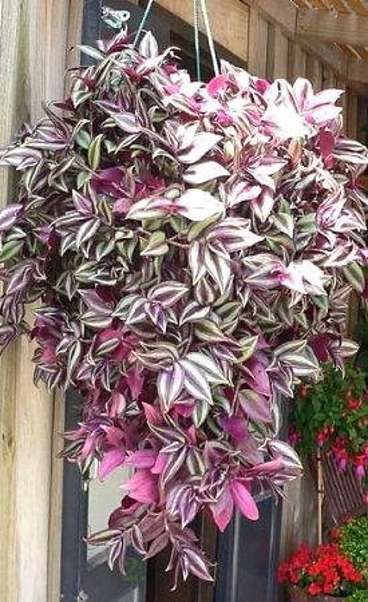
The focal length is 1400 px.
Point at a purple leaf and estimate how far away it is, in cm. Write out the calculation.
Location: (244, 499)
Edge pixels: (232, 480), (256, 519)
Apparent size = sqrt((256 - 232)^2 + (519 - 480)^2) = 46 px
True size: about 5.5 cm
Distance from the camera = focal length * true size / apparent size = 1400 * 5.5 / 46 = 167.4 cm
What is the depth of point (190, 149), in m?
1.699
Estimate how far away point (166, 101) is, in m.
1.723
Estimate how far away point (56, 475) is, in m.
1.965
